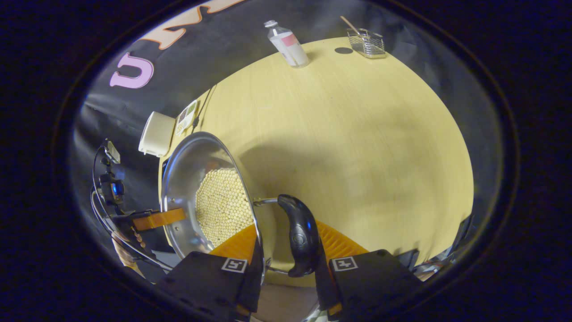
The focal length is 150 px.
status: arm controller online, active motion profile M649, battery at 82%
Compared with the surface at (398, 226), is the surface at (401, 138) farther from the camera? Yes.
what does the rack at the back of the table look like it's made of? metal wire
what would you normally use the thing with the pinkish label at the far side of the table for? it's a bottle, so it's normally for holding and pouring liquid.
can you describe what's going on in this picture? a gripper is holding a shiny metal pot by its black handle, and the pot has lots of small pale round pieces in it. it's over a light wood-look table with a bottle and a small wire rack near the far edge. there's dark material around the table and some colorful letters on it.
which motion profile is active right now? the active motion profile is M649.
Where along the depth axis is the surface at (195, 243), counting from the camera? 0.22 m or so.
Where along the depth axis is the surface at (190, 238), counting from the camera? Roughly 0.22 m from the viewpoint.
Who is nearer to the camera, the surface at (337, 79) or the pot at (187, 166)? That would be the pot at (187, 166).
